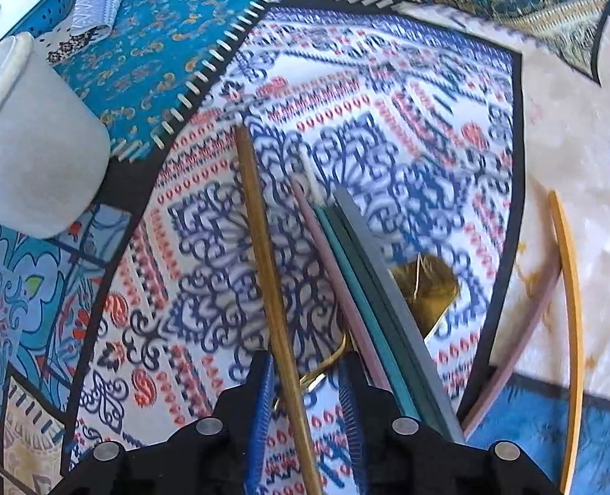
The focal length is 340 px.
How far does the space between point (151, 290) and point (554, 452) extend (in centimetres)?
20.2

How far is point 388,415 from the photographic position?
0.082 meters

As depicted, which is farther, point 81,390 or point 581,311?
point 81,390

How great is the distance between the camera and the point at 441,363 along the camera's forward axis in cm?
12.0

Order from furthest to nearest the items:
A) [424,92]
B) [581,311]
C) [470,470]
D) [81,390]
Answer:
1. [424,92]
2. [81,390]
3. [581,311]
4. [470,470]

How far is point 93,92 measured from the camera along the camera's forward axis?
0.635 feet

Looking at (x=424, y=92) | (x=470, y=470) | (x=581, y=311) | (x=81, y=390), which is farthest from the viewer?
(x=424, y=92)

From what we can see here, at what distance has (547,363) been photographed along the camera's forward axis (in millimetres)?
113

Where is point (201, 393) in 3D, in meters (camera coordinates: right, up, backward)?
(-0.044, -0.060, -0.127)

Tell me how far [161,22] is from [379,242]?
9.56 inches

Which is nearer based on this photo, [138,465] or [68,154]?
[138,465]

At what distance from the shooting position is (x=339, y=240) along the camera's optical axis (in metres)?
0.132

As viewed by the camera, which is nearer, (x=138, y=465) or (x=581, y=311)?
(x=138, y=465)

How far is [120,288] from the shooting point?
0.474ft

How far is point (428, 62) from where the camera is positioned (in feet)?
0.537

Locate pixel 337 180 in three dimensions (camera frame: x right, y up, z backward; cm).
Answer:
(1.4, 3.0, -14.8)

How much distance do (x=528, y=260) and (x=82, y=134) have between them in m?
0.224

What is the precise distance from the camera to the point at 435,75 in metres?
0.160

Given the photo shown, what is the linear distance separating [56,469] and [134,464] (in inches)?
5.37

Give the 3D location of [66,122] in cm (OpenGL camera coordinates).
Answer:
(-11.7, 6.5, -12.9)

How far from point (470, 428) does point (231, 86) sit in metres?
0.205

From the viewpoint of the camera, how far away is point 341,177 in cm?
14.8

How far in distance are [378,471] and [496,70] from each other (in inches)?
8.35
